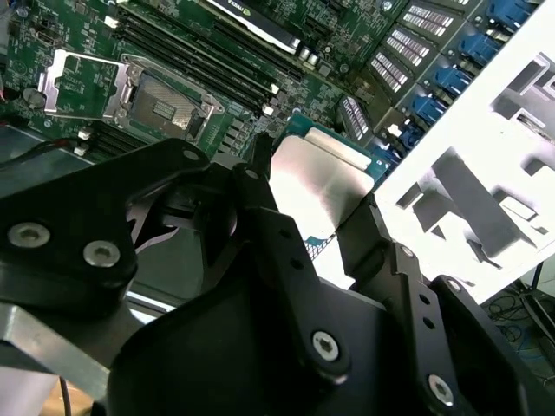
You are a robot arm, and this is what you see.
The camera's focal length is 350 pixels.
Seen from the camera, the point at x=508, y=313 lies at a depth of 180 centimetres.
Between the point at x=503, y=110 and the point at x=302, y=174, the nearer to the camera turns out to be the point at x=302, y=174.
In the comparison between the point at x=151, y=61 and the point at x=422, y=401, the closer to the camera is the point at x=422, y=401.
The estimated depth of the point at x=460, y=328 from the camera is 10 centimetres.
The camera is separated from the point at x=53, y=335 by 6 centimetres.
